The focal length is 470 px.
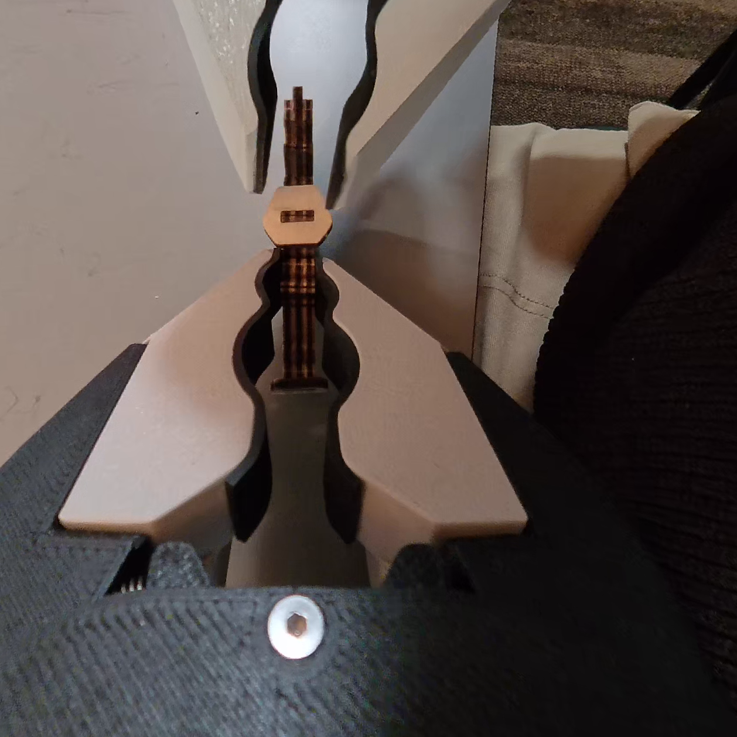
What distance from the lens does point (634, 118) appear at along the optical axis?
266 mm

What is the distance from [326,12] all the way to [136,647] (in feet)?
0.731

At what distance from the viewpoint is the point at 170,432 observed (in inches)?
2.97

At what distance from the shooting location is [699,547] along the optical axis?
0.165 m

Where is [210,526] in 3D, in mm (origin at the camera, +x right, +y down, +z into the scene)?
(-23, 22, 69)

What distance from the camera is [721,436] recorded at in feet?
0.541

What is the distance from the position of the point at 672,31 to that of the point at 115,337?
1.407 meters

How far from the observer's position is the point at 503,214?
25.6 cm

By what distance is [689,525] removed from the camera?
0.168m

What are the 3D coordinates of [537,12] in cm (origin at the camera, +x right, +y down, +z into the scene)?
(38.5, -83.1, 104.8)

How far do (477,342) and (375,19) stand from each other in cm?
17.8

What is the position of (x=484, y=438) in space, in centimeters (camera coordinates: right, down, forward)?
(1.8, 1.0, 8.2)

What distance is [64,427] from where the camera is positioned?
0.074m

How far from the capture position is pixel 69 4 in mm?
170

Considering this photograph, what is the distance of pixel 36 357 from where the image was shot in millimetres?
148
